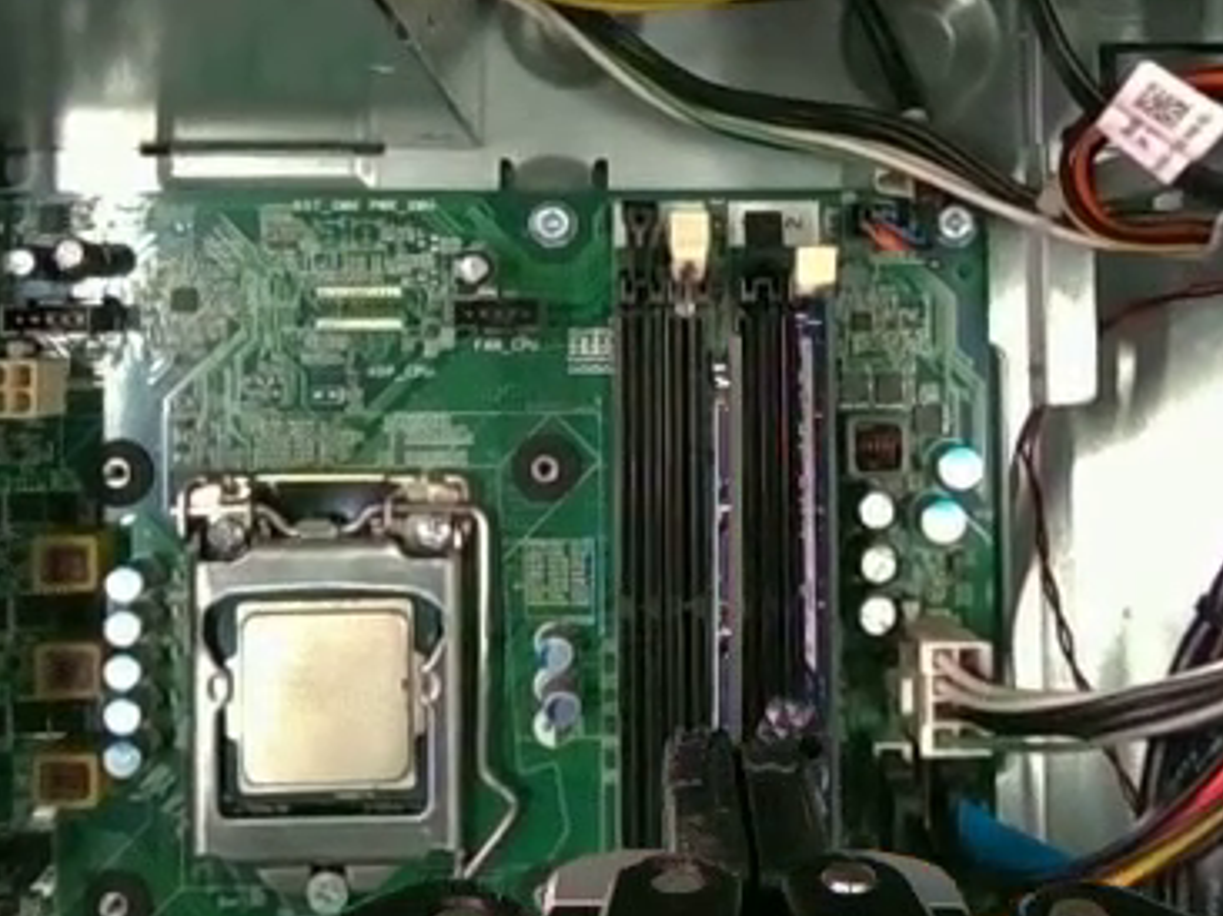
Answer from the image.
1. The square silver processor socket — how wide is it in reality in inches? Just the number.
1.2
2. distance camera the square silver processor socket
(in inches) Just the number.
8.9
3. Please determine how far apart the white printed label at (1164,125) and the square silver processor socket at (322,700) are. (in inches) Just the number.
6.5
